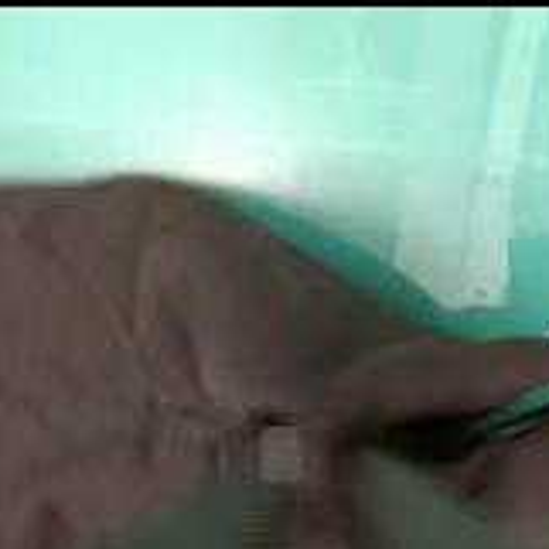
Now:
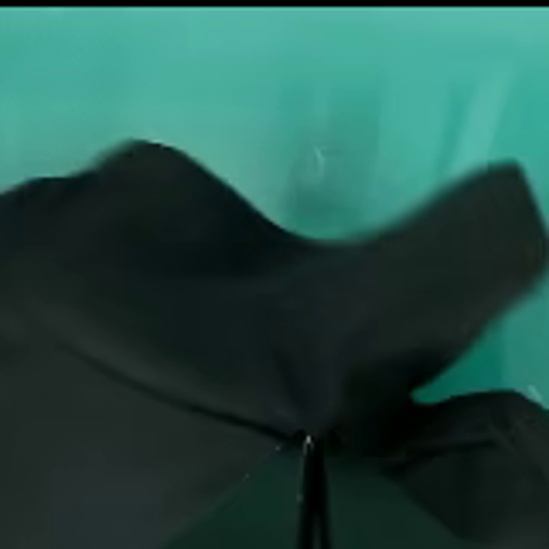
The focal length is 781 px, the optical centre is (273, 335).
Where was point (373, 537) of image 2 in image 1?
on the gripper
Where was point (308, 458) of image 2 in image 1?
on the gripper
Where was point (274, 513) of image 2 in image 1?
on the gripper
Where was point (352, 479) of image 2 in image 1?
on the gripper
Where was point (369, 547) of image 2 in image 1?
on the gripper
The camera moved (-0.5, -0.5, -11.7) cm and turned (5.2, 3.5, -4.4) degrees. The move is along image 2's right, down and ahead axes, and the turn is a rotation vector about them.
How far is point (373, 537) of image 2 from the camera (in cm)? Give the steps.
In image 1: it moves with the camera, so can't triangulate
Depth by eye ≈ 11.4 cm
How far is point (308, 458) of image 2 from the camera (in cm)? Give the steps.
In image 1: it moves with the camera, so can't triangulate
Depth by eye ≈ 14.8 cm
